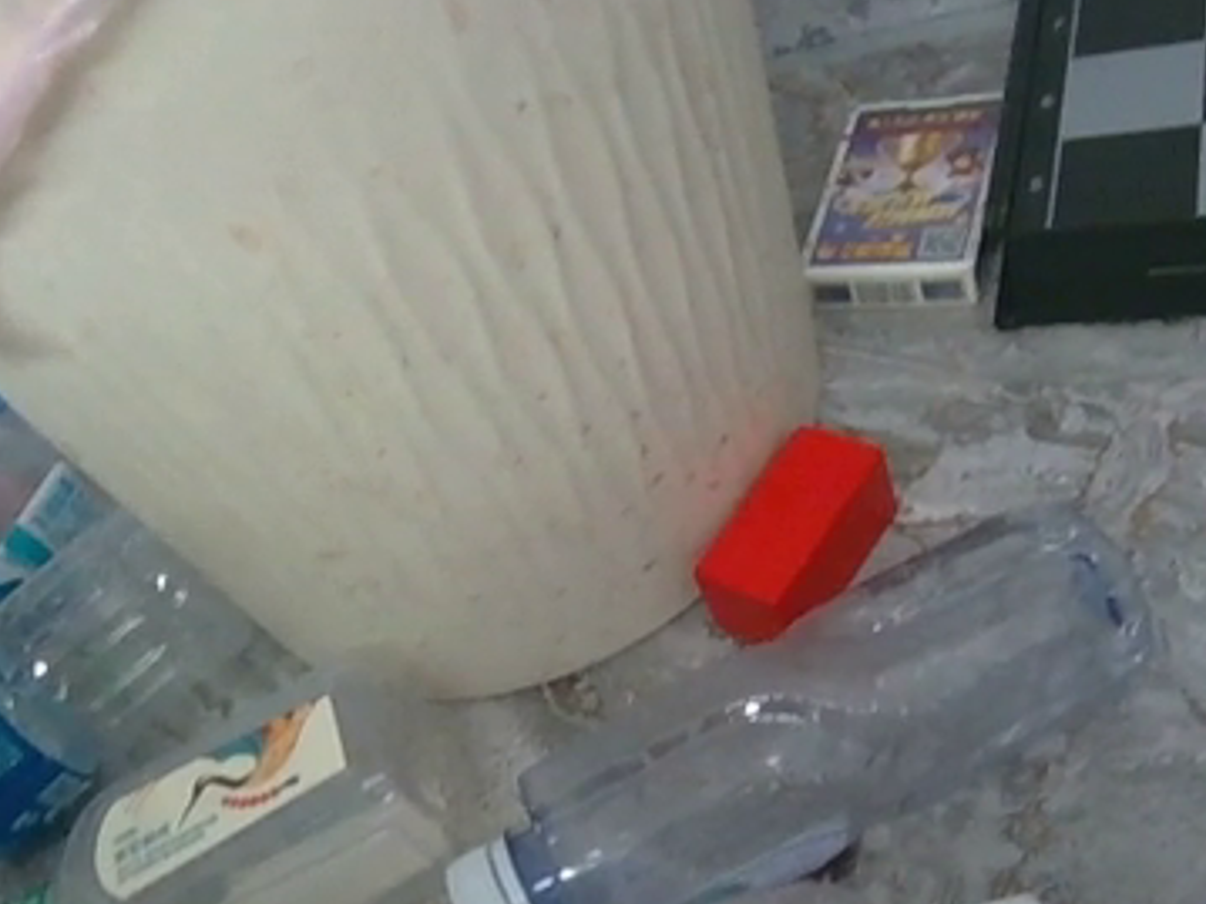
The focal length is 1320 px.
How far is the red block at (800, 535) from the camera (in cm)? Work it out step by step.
Physical size ≈ 6.8 cm
Endpoints: (730, 634), (869, 440)
Size in the image = √((869 - 730)² + (634 - 440)²) = 239 px
Distance = focal length × physical size / size in the image = 1320 × 6.8 / 239 = 37.6 cm
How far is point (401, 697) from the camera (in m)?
0.364
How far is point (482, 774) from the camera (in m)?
0.398
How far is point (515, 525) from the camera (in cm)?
34.4
